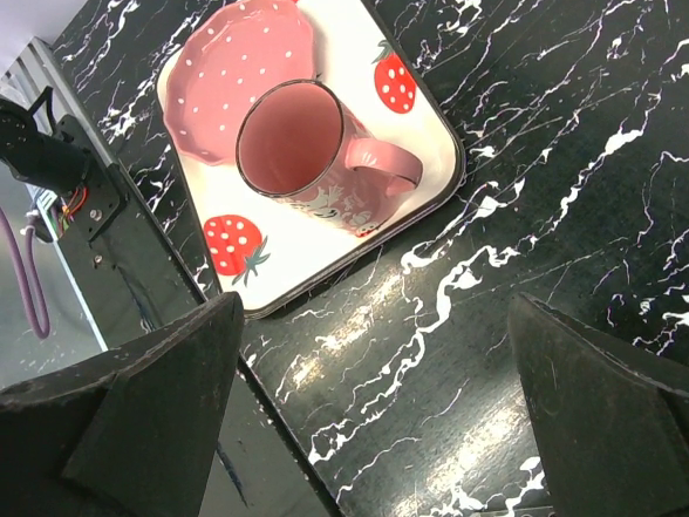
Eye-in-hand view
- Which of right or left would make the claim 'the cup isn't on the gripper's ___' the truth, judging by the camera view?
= right
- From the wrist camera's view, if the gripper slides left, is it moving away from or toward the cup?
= toward
